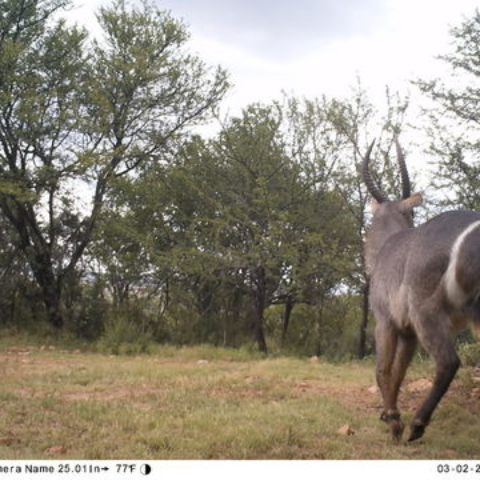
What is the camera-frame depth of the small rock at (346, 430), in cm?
486.7
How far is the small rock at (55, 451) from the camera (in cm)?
434.0
